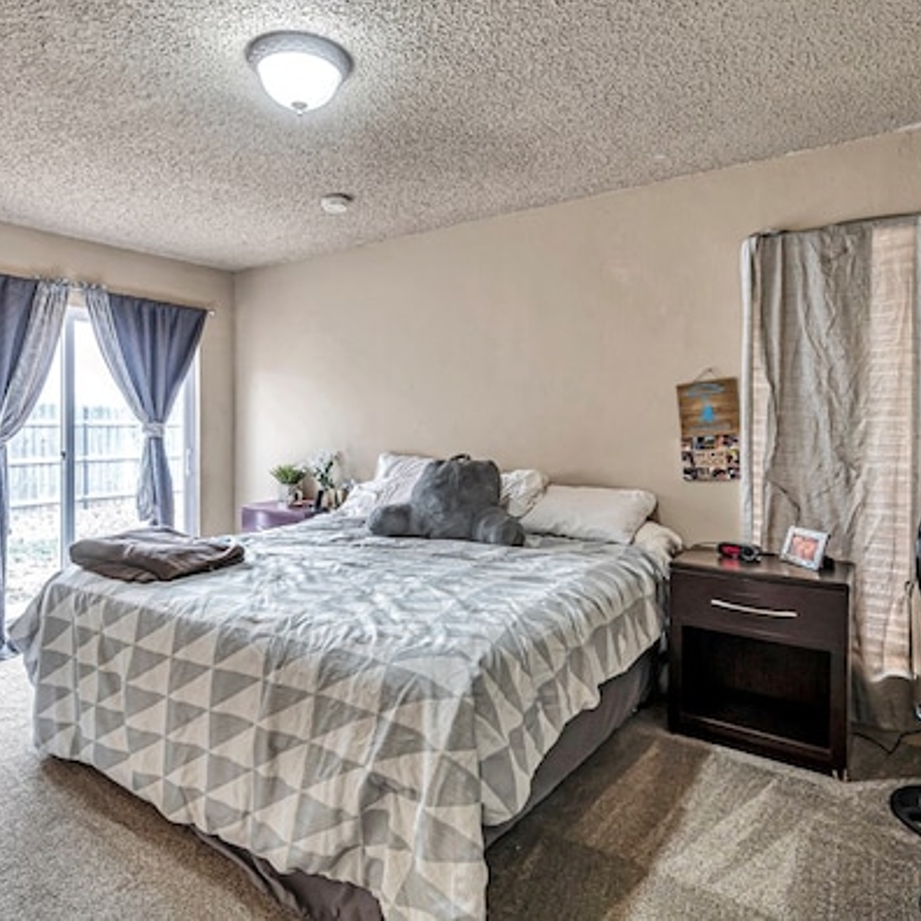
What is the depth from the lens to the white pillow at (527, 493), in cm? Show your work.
Edge pixels: (521, 468), (521, 517)
Actual size parallel to the image plane ≈ 24.9 cm
Size in pixels = 517 - 468 = 49 px
Focal length ≈ 670 px
Distance from the camera = focal length · actual size / size in pixels = 670 · 24.9 / 49 = 340.5 cm
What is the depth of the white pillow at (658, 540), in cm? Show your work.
Edge pixels: (640, 527), (680, 552)
Actual size parallel to the image plane ≈ 21.1 cm
Size in pixels = √((680 - 640)² + (552 - 527)²) = 47 px
Distance from the camera = focal length · actual size / size in pixels = 670 · 21.1 / 47 = 300.8 cm
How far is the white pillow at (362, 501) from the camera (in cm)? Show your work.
Edge pixels: (376, 479), (350, 517)
Actual size parallel to the image plane ≈ 26.3 cm
Size in pixels = √((376 - 350)² + (517 - 479)²) = 46 px
Distance from the camera = focal length · actual size / size in pixels = 670 · 26.3 / 46 = 383.1 cm
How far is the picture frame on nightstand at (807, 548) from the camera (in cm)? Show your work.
Edge pixels: (782, 544), (824, 554)
Actual size parallel to the image plane ≈ 16.6 cm
Size in pixels = √((824 - 782)² + (554 - 544)²) = 43 px
Distance from the camera = focal length · actual size / size in pixels = 670 · 16.6 / 43 = 258.7 cm
